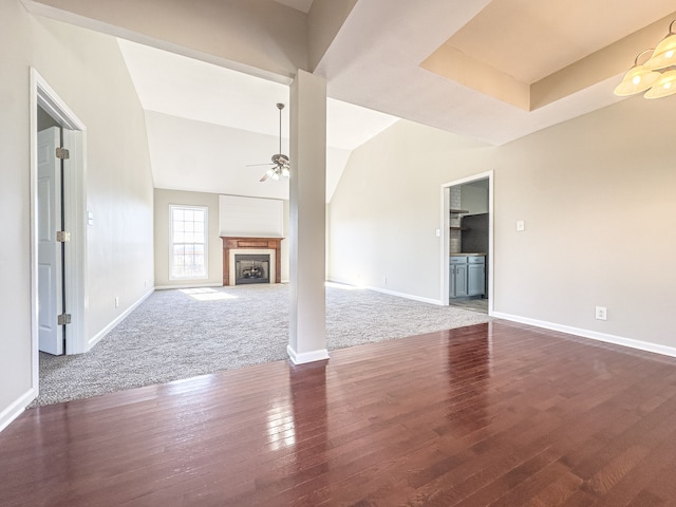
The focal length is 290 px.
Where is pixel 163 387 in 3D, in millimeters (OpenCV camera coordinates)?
(-1233, 942, 2012)

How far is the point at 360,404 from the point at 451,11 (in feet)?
8.40

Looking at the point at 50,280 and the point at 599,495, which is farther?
the point at 50,280

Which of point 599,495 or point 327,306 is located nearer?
point 599,495

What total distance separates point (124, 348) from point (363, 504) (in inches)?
109

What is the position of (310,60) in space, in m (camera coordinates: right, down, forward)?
(-0.24, -1.68, 2.48)

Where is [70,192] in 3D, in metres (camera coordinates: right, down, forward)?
(-2.41, -0.55, 2.56)

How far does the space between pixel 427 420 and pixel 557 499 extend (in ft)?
2.03

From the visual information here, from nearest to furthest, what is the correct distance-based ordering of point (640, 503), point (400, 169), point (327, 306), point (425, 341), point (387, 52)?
point (640, 503)
point (387, 52)
point (425, 341)
point (327, 306)
point (400, 169)

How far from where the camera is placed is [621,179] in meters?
2.90

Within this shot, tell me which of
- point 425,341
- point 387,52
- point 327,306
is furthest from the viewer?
point 327,306

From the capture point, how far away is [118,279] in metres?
3.76

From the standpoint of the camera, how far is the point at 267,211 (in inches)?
327

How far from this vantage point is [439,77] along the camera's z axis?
255 cm

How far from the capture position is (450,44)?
258 centimetres

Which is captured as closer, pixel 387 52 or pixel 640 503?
pixel 640 503

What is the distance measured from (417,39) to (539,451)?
8.63 feet

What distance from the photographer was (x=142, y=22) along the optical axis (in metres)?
1.96

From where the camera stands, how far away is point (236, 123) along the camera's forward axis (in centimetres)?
589

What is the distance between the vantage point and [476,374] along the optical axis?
7.30 ft

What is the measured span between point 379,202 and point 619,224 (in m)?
4.14

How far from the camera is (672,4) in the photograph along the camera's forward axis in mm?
2145

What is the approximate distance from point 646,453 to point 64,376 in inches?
142
